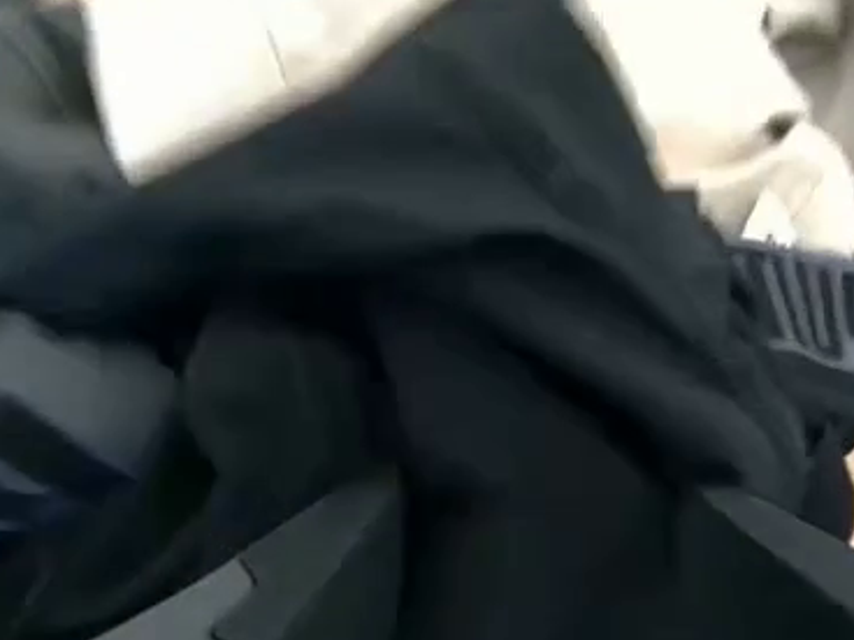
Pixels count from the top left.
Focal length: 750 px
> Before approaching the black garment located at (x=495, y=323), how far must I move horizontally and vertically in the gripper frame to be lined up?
0.7 cm left, then 2.6 cm up
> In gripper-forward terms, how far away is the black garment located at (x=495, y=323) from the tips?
1.3 cm
